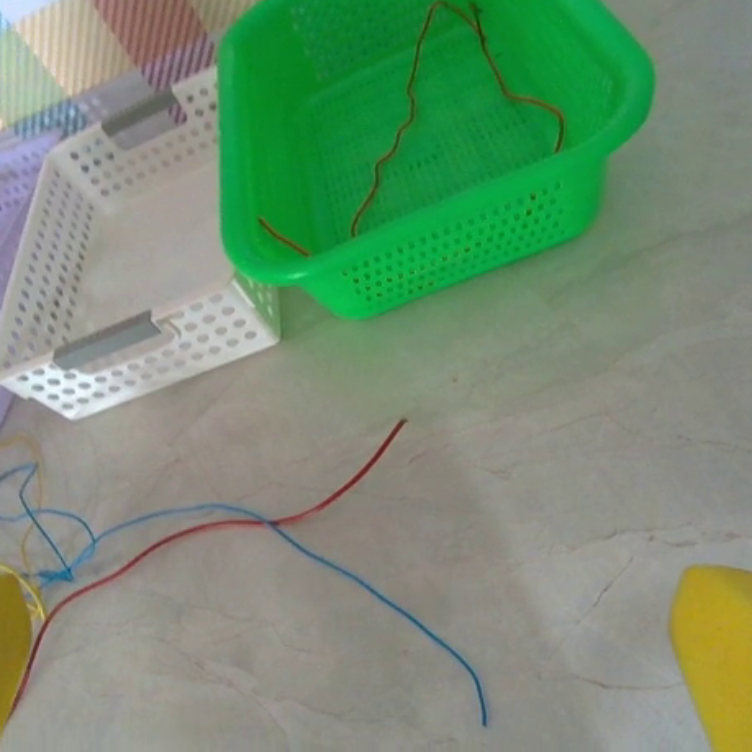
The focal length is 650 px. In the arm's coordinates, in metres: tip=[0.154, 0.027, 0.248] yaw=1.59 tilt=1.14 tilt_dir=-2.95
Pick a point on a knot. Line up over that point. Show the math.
Knot: pixel (66, 574)
Spot straight below the gripper: below the picture
Offset right in the picture ≈ -0.297 m
Offset up in the picture ≈ 0.122 m
Picture right, in the arm's axes = (cos(yaw), sin(yaw)) = (cos(1.59), sin(1.59)) = (-0.019, 1.000)
Picture up, in the arm's axes = (-sin(yaw), cos(yaw)) = (-1.000, -0.019)
Move = offset right × picture right + offset up × picture up = -0.297 × (-0.019, 1.000) + 0.122 × (-1.000, -0.019) = (-0.116, -0.299) m
Goal = tip + move = (0.154, 0.027) + (-0.116, -0.299) = (0.038, -0.272) m
Length of the move = √((-0.116)² + (-0.299)²) = 0.321 m
Lined up before moving (within 0.02 m)? 0.321 ≥ 0.02, so no
